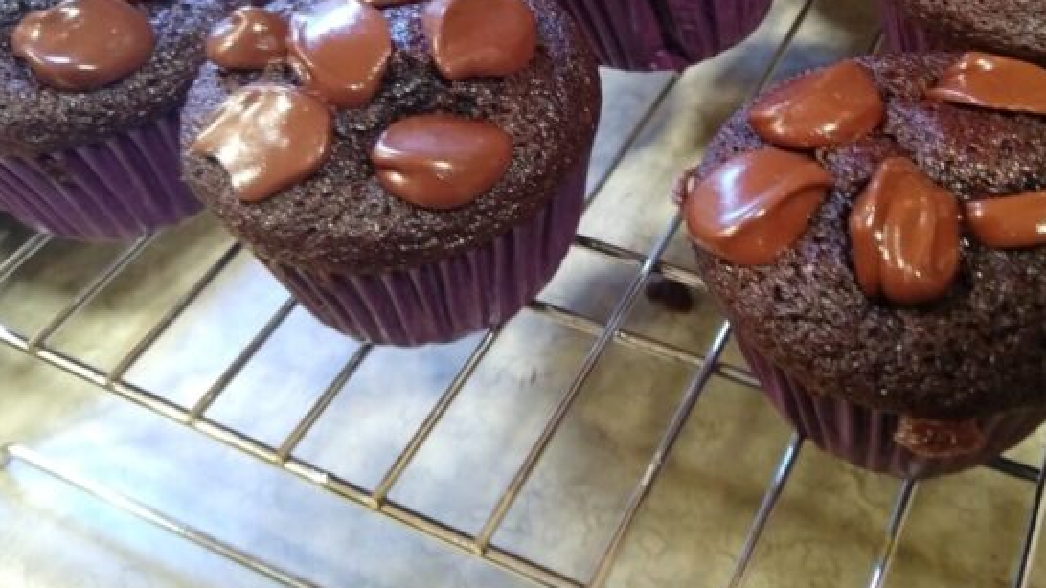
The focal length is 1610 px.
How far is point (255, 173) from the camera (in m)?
0.262
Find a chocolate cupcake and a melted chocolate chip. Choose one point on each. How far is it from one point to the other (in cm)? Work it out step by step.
Chocolate cupcake: at (928, 251), depth ≈ 23.7 cm
Melted chocolate chip: at (905, 236), depth ≈ 23.8 cm
Offset across the image ≈ 0.4 cm
Depth offset = 23.8 − 23.7 = 0.1 cm
Distance = √(offset across the image² + depth offset²) = √(0.4² + 0.1²) = 0.4 cm
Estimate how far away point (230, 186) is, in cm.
26.7
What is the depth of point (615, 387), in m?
0.323
